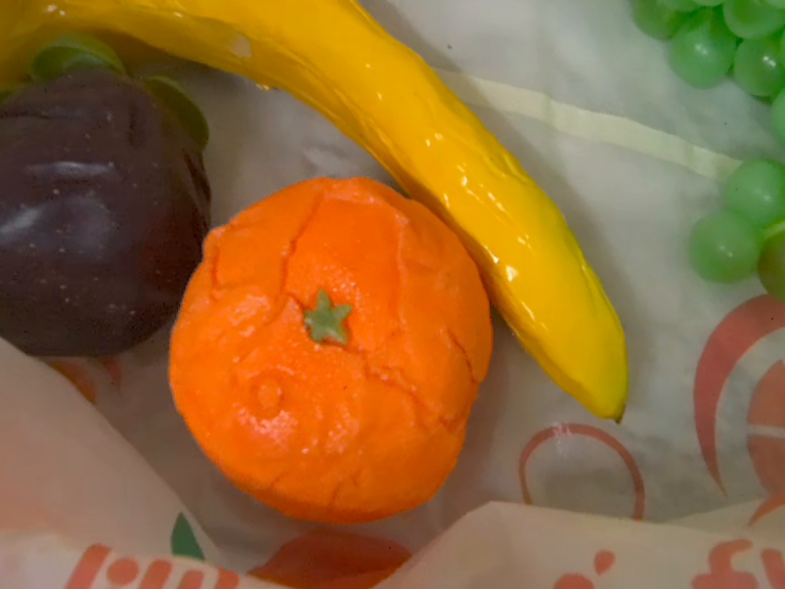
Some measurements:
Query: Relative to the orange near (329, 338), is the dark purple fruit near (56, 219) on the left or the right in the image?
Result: left
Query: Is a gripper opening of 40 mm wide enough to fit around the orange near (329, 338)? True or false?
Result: false
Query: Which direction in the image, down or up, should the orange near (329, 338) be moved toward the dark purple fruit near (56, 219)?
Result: up
